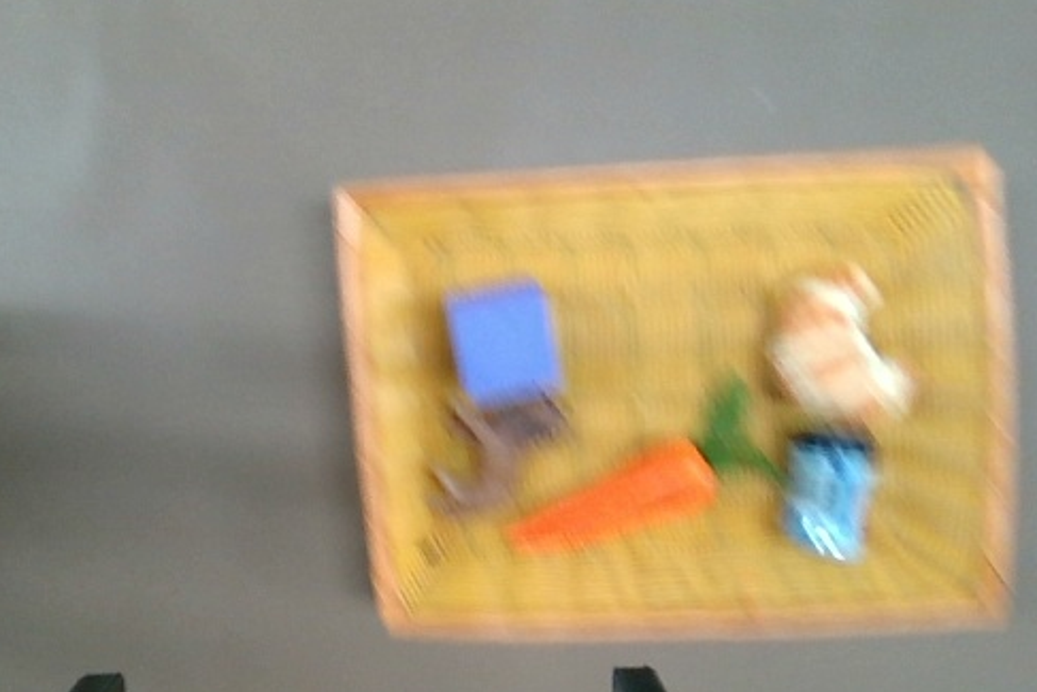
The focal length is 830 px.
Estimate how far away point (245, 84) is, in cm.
55.5
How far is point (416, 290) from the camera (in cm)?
54.7
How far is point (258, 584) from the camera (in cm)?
57.9
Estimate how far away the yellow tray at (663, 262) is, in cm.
49.4
